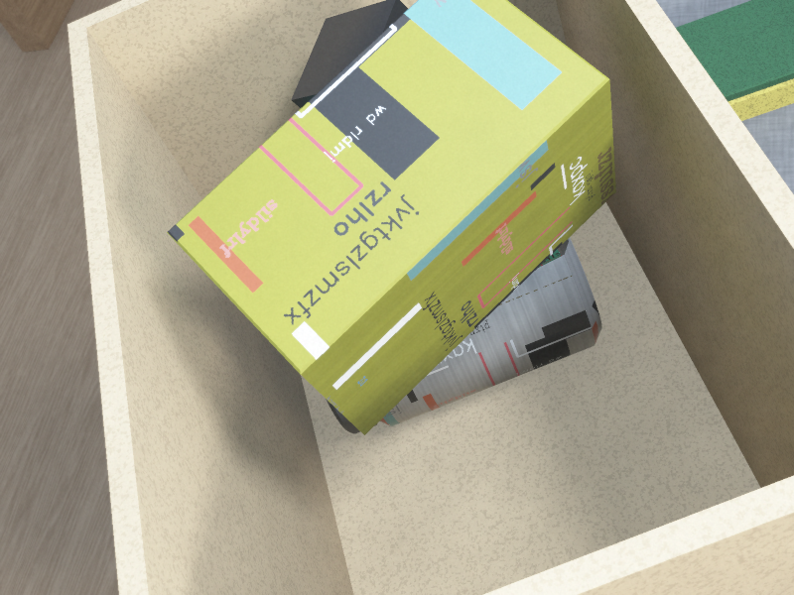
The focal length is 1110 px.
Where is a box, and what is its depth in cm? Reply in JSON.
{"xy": [409, 198], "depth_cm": 32.5}
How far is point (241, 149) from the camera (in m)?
0.508
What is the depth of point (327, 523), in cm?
50.9
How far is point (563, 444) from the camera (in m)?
0.516
